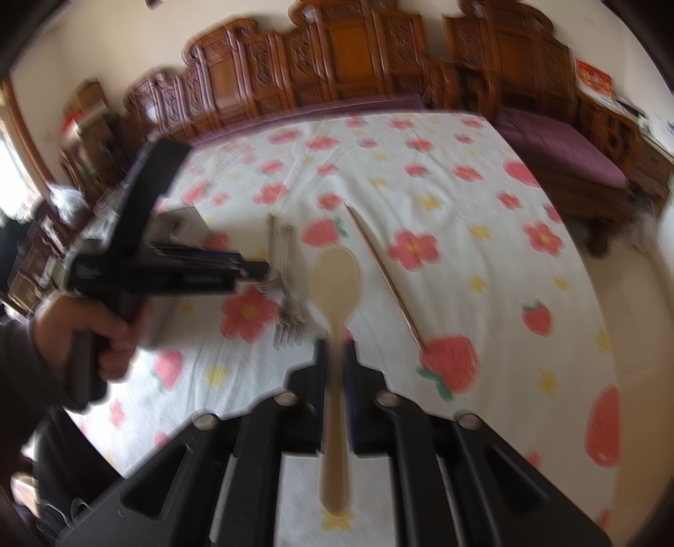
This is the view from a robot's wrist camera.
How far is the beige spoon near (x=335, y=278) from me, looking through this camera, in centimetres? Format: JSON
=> {"value_cm": 14.2}
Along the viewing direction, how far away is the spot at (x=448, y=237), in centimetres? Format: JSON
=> {"value_cm": 25.9}
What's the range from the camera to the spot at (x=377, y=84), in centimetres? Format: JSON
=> {"value_cm": 92.2}
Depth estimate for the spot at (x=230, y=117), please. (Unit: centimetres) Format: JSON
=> {"value_cm": 115.2}
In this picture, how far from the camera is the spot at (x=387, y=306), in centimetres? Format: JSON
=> {"value_cm": 22.7}
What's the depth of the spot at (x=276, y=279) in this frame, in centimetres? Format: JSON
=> {"value_cm": 27.0}
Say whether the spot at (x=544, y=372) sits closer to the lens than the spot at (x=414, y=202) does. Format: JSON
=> {"value": true}
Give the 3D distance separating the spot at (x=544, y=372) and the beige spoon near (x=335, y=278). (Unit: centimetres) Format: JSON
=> {"value_cm": 19.2}
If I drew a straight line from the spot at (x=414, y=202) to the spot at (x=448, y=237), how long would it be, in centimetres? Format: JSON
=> {"value_cm": 7.1}
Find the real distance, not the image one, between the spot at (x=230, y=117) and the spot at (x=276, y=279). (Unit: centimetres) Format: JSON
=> {"value_cm": 138.5}
